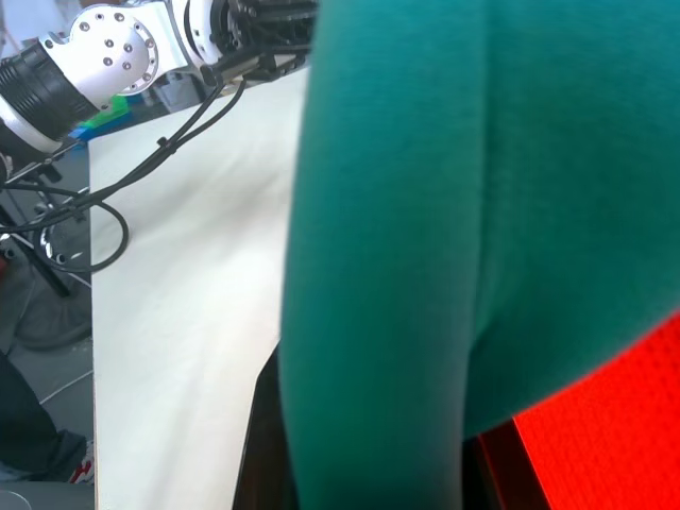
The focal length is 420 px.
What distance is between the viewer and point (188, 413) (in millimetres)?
256

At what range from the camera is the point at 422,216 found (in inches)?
2.17

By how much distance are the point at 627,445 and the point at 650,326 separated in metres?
0.12

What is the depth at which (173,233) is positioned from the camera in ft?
1.28

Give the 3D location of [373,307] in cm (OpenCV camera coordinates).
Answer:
(0.5, 0.7, 5.4)

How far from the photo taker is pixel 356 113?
55 millimetres

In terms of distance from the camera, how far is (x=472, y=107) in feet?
0.18

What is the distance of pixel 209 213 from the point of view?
403 mm

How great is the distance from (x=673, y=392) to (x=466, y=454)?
5.21 inches

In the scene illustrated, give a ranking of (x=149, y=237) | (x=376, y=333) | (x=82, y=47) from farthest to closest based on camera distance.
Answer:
(x=149, y=237)
(x=82, y=47)
(x=376, y=333)

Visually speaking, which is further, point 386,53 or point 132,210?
point 132,210

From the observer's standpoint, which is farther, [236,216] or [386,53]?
[236,216]

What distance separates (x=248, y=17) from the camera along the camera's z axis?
0.26 m

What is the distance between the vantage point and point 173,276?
1.145ft

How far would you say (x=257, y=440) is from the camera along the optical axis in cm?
6.2

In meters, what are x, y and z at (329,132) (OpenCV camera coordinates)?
(-0.001, -0.016, 0.056)

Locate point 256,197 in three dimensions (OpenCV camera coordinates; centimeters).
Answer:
(-7.6, -5.6, 41.1)

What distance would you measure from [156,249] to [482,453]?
1.201 ft

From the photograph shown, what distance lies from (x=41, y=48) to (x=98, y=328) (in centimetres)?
20.1

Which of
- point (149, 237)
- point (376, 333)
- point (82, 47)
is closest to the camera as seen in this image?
point (376, 333)

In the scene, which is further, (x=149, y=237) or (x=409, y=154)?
(x=149, y=237)

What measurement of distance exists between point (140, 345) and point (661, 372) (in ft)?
1.00
